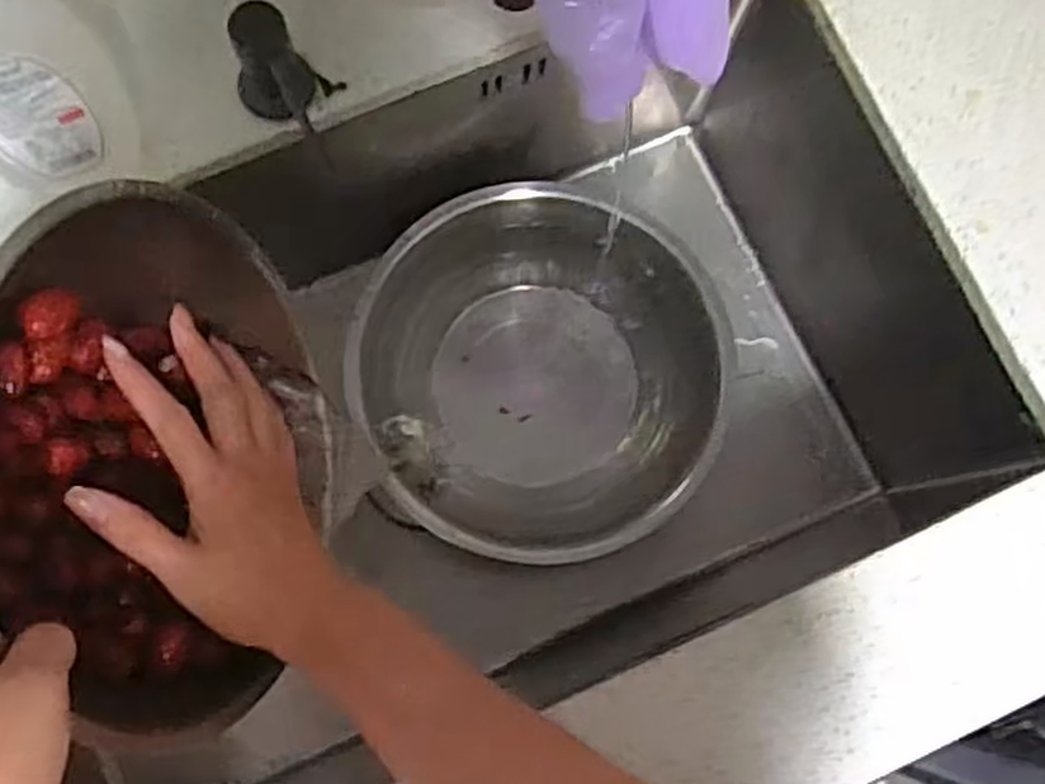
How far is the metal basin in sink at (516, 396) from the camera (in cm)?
67.2
